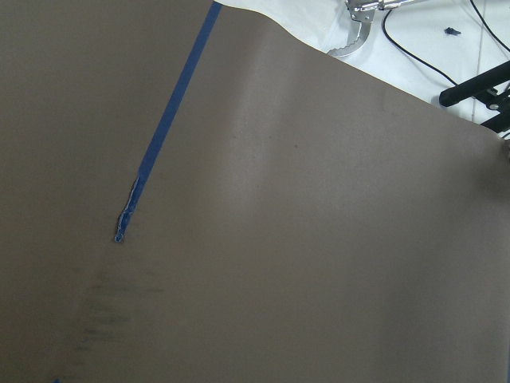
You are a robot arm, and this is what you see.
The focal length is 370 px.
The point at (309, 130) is 0.0cm above the tabletop.
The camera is 31.2cm above the tabletop.
